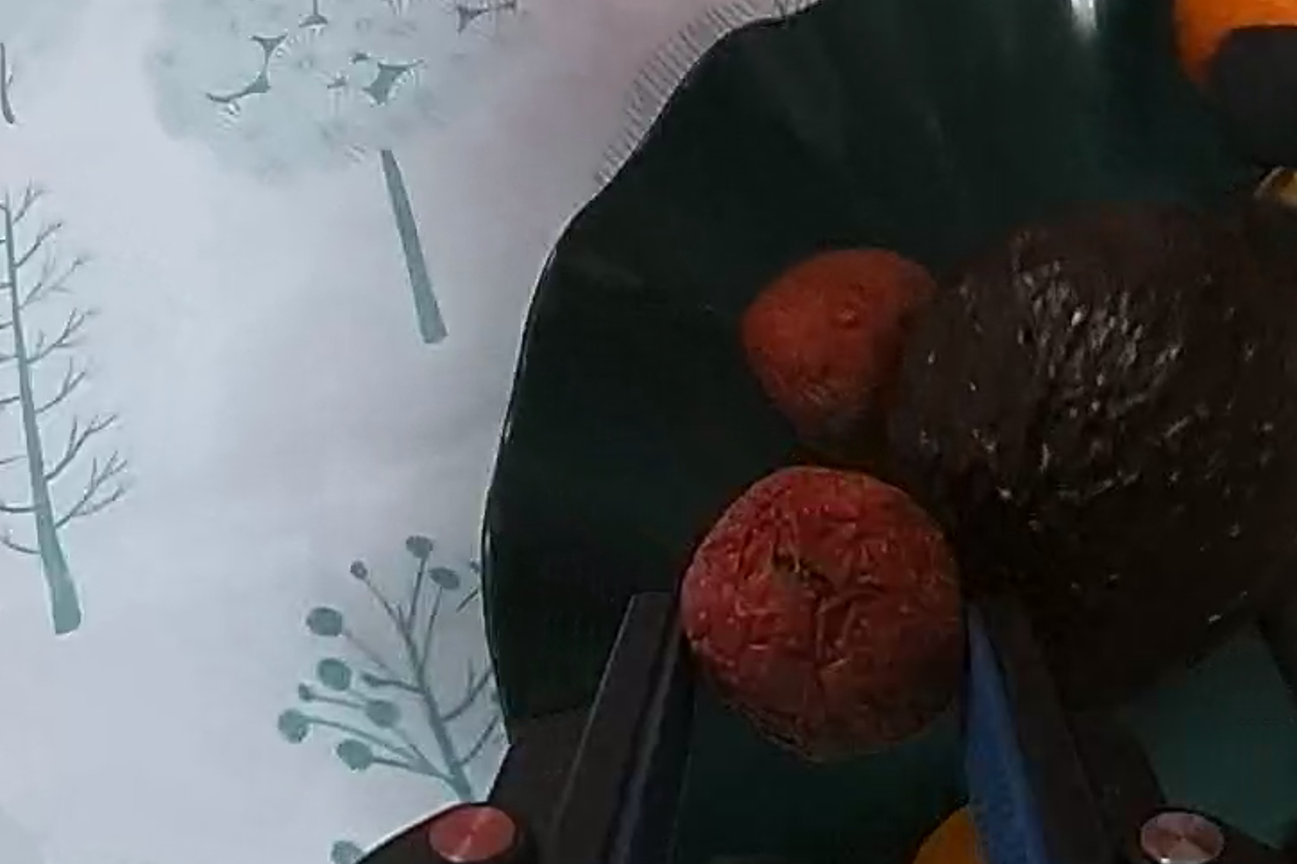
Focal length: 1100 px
distance camera the dark green scalloped plate at (977, 90)
a: 19cm b: 83cm c: 171cm d: 40cm
a: 19cm

7cm of clearance, enough for the dark red wrinkled fruit at (818, 591)?
a: Yes b: No
a: Yes

Work out how far the dark red wrinkled fruit at (818, 591) is from the camera's viewpoint.
a: 16cm b: 11cm
b: 11cm

